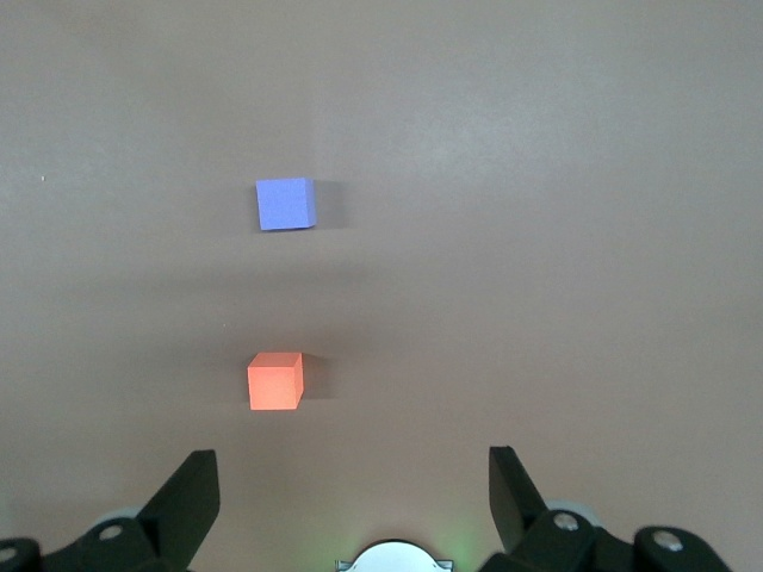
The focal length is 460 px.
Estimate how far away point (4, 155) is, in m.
0.613
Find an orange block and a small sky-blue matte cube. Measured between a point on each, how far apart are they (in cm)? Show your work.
Orange block: at (277, 386), depth ≈ 61.1 cm
Small sky-blue matte cube: at (284, 199), depth ≈ 55.9 cm
Difference across the image ≈ 23.9 cm
Depth difference = 61.1 - 55.9 = 5.2 cm
Total distance = sqrt(difference across the image^2 + depth difference^2) = sqrt(23.9^2 + 5.2^2) = 24.5 cm
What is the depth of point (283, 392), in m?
0.612
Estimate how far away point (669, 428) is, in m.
0.674
